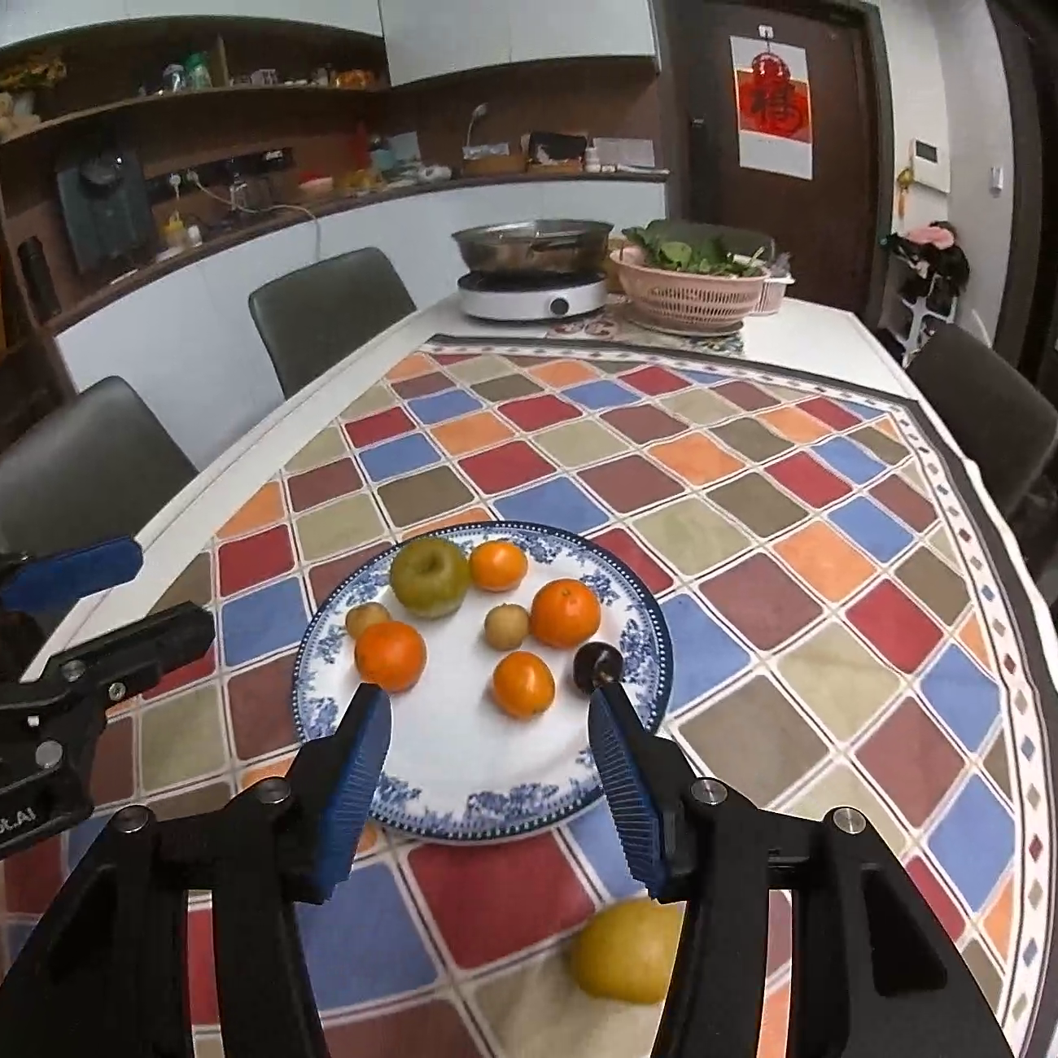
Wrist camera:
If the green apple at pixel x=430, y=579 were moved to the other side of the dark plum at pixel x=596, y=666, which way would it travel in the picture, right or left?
right
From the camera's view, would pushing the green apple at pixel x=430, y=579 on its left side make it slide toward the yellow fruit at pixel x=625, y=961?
yes
